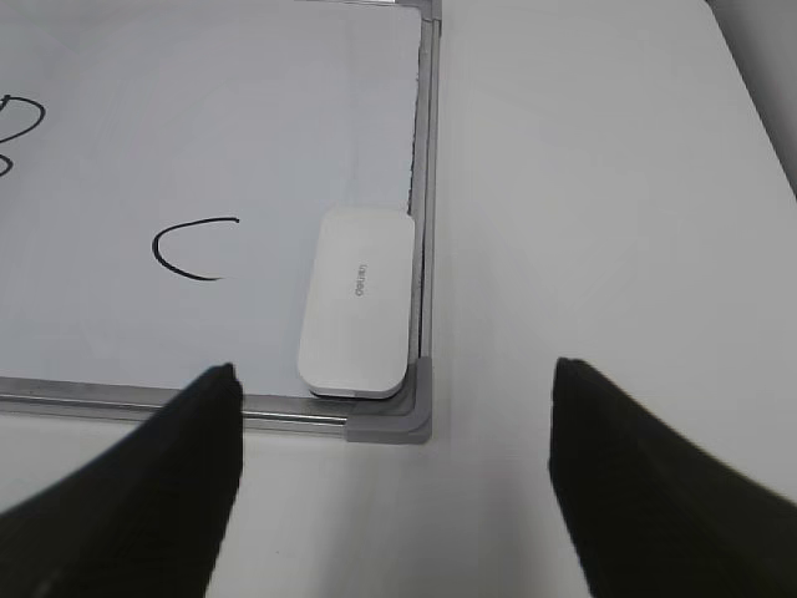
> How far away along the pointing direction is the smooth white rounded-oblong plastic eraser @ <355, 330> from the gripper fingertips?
Approx. 21.3 cm
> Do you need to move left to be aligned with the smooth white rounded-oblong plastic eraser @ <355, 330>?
Yes
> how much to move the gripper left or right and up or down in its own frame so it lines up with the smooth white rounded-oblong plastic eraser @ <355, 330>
Left: 2.0 cm; down: 10.4 cm
